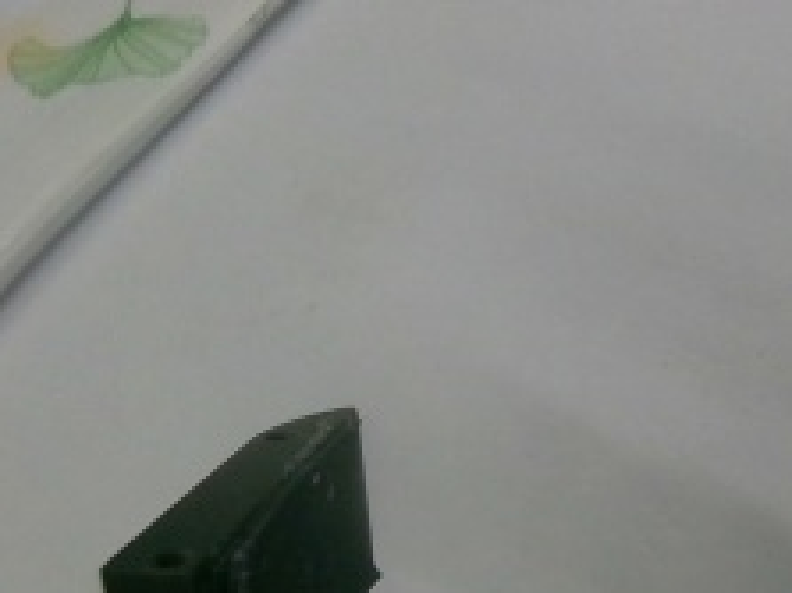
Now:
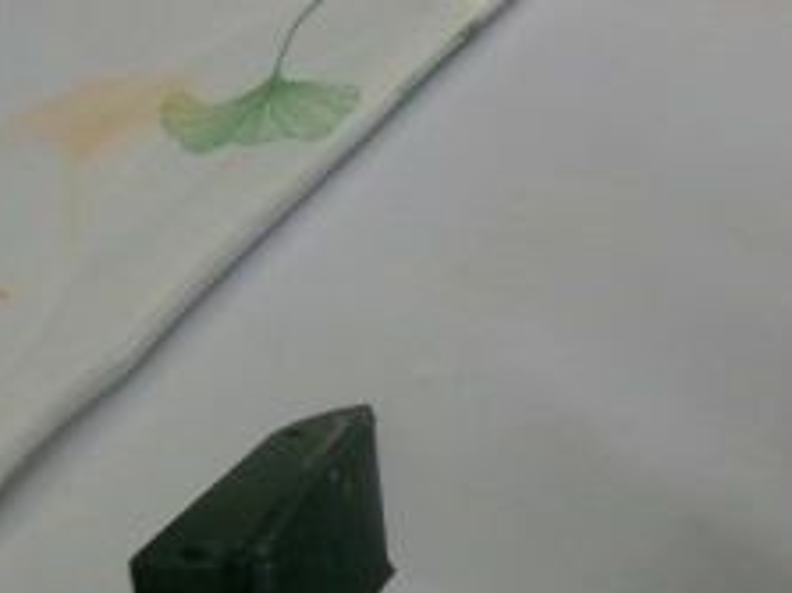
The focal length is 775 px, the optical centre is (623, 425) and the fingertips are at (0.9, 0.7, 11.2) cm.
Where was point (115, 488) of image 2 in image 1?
out of view
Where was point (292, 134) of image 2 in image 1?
[136, 71]
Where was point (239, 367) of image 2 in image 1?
[89, 310]
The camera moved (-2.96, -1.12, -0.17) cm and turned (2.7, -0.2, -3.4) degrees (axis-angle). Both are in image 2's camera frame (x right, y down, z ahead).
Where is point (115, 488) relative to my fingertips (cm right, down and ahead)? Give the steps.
Same point in image 1: out of view, so can't triangulate
Depth by eye ~ 15.7 cm
Right of the camera = (x - centre x) * depth / focal length = (115 - 623) * 15.7 / 775 = -10.3 cm
Down from the camera = (y - centre y) * depth / focal length = (488 - 425) * 15.7 / 775 = 1.3 cm
Offset = (right, down, depth) - fingertips = (-10.3, 1.3, 15.7) - (0.9, 0.7, 11.2) = (-11.2, 0.6, 4.5) cm
Would the fingertips close on that exact spot? no
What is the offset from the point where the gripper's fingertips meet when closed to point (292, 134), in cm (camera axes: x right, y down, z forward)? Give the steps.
Same point in image 1: (136, 71)
Lens distortion: small
With the camera's turn undone = (136, 71) rotated by (-2.7, 0.2, 3.4) degrees = (170, 88)
Shift in x = 170 - 292 = -122 px
Pixels from centre = 170 - 623 = -453 px
Depth = (focal length * move right - pixels from centre * move ahead) / shift = (775 * (-2.96) - (-453) * (-0.17)) / (-122) = (-2294 - 77.01) / (-122) = -2371.01 / (-122) = 19.4 cm
Right of the camera ~ -8.4 cm
Down from the camera ~ -7.4 cm
Offset = (right, down, depth) - fingertips = (-8.4, -7.4, 19.4) - (0.9, 0.7, 11.2) = (-9.3, -8.1, 8.2) cm
Would the fingertips close on that exact spot? no
